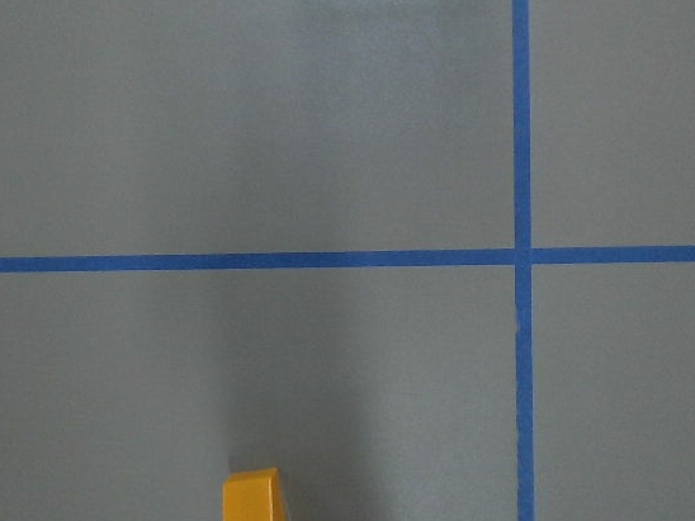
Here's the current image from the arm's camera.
Input: how far is it pixel (528, 384) to pixel (693, 260)
Give it in centimeters. Round it. Digits only.
Output: 12
Input: If I'm looking through this camera, how far away is pixel (322, 141), in centimeters? Round it. Digits only.
Output: 38
Input: Range to pixel (672, 174), in centimeters? Round it. Digits only.
Output: 36
